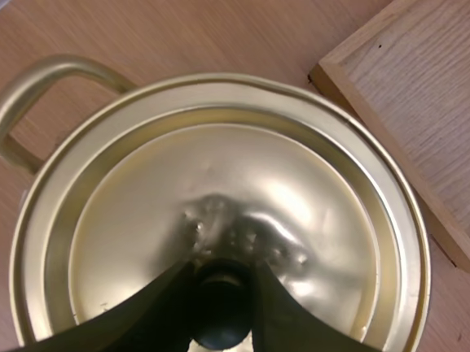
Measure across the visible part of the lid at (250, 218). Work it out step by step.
Physical size ≈ 15.7 cm
Endpoints: (26, 200), (424, 232)
Size in pixels = √((424 − 26)² + (232 − 200)²) = 399 px
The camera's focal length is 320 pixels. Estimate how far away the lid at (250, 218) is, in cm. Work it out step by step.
Depth = focal length × physical size / size in pixels = 320 × 15.7 / 399 = 12.6 cm
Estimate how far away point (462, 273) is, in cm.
20.9
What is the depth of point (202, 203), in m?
0.132
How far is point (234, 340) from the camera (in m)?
0.112
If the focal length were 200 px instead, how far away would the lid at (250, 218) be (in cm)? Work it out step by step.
Depth = focal length × physical size / size in pixels = 200 × 15.7 / 399 = 7.9 cm
